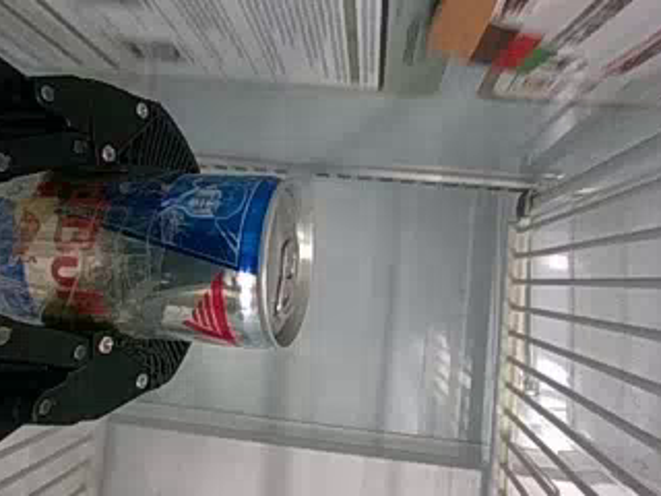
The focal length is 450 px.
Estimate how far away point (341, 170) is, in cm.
29.5
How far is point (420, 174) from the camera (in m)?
0.285
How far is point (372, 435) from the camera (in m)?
0.320
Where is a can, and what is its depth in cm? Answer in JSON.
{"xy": [166, 255], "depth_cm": 13.0}
